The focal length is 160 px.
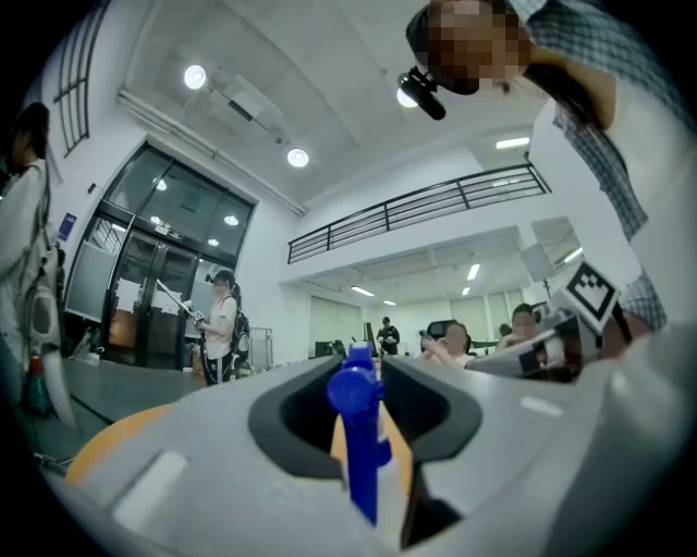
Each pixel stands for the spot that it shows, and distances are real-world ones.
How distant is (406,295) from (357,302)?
5.116ft

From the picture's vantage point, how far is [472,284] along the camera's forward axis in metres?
3.684

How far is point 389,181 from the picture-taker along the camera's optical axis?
2.962m

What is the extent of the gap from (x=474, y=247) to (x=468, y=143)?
216.0cm

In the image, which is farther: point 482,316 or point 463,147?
point 482,316

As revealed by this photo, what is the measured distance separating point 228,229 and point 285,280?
5.372ft

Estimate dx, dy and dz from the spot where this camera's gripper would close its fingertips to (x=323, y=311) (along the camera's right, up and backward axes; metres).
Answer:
(-0.699, -0.855, -4.151)

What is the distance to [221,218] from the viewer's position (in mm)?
2729

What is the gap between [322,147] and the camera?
9.628 ft

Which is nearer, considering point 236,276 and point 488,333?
point 236,276

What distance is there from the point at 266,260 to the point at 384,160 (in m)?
3.277

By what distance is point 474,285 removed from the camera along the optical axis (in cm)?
375.9

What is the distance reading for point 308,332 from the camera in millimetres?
3772

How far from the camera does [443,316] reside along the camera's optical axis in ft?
14.721

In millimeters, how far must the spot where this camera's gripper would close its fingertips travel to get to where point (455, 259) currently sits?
3165

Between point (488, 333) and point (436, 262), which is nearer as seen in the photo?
point (436, 262)

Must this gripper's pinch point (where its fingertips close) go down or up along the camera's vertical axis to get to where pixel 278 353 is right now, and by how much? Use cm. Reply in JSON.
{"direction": "down", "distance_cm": 151.3}

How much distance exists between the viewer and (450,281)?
3500mm

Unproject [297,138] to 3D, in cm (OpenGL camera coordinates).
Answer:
(-107.5, 286.7, -270.3)

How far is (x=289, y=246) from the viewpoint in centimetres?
379.6

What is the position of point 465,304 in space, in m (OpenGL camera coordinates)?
(3.564, -0.824, -4.439)

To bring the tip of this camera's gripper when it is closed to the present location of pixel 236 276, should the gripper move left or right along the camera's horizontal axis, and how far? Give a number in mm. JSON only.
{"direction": "left", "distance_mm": 2102}

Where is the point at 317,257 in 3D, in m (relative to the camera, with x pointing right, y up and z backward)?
(-0.648, 0.403, -3.210)

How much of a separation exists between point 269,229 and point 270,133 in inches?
81.18

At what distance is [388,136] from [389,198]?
4.608 ft
